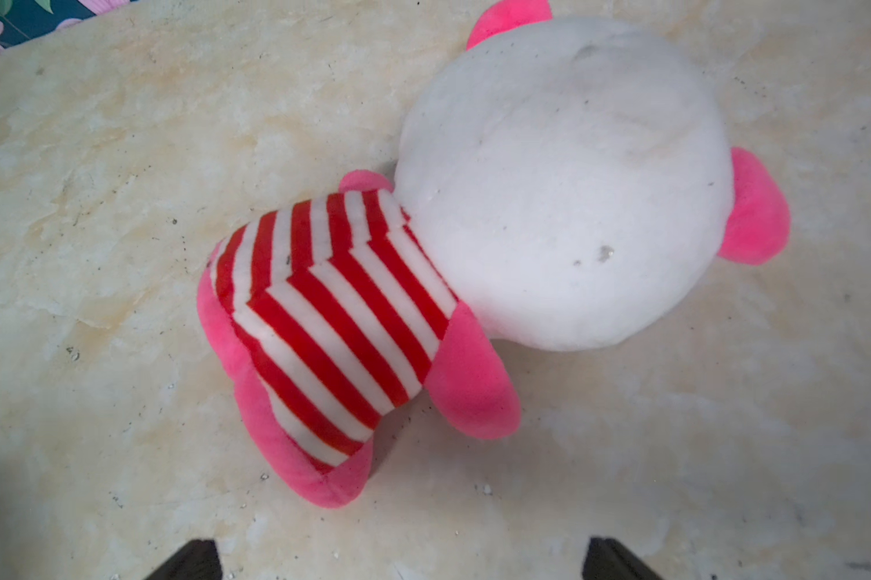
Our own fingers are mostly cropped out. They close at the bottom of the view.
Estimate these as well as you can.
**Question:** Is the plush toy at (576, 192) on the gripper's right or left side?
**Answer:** Right

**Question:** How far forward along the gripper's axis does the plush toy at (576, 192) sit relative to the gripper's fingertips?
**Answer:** 5.0 cm

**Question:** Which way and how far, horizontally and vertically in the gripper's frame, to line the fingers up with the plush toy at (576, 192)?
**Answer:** Right by 5.0 cm, up by 7.4 cm

